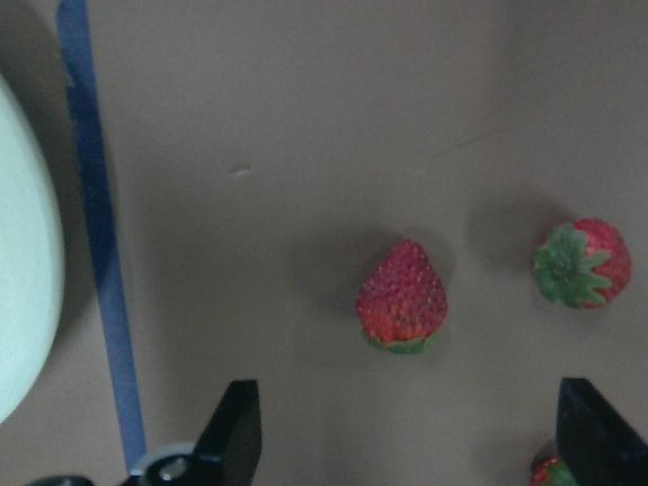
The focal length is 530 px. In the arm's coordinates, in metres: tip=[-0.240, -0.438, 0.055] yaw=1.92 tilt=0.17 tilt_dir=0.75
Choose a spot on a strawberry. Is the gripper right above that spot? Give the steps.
Strawberry: pixel (401, 307)
Spot straight below the gripper: (399, 354)
Error right in the picture ≈ 0.001 m
Error up in the picture ≈ 0.018 m
Picture right, in the arm's axes = (cos(yaw), sin(yaw)) = (cos(1.92), sin(1.92)) = (-0.342, 0.940)
Picture up, in the arm's axes = (-sin(yaw), cos(yaw)) = (-0.940, -0.342)
Move = error right × picture right + error up × picture up = 0.001 × (-0.342, 0.940) + 0.018 × (-0.940, -0.342) = (-0.017, -0.005) m
New position = tip + move = (-0.240, -0.438) + (-0.017, -0.005) = (-0.257, -0.443) m
Length of the move = √((-0.017)² + (-0.005)²) = 0.018 m
Lined up (within 0.02 m)? 0.018 < 0.02, so yes
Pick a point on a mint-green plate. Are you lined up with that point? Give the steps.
Mint-green plate: pixel (30, 233)
Spot straight below the gripper: (399, 354)
Error right in the picture ≈ -0.121 m
Error up in the picture ≈ 0.045 m
Picture right, in the arm's axes = (cos(yaw), sin(yaw)) = (cos(1.92), sin(1.92)) = (-0.342, 0.940)
Picture up, in the arm's axes = (-sin(yaw), cos(yaw)) = (-0.940, -0.342)
Move = error right × picture right + error up × picture up = -0.121 × (-0.342, 0.940) + 0.045 × (-0.940, -0.342) = (-0.001, -0.129) m
New position = tip + move = (-0.240, -0.438) + (-0.001, -0.129) = (-0.241, -0.567) m
Length of the move = √((-0.001)² + (-0.129)²) = 0.129 m
Lined up (within 0.02 m)? 0.129 ≥ 0.02, so no
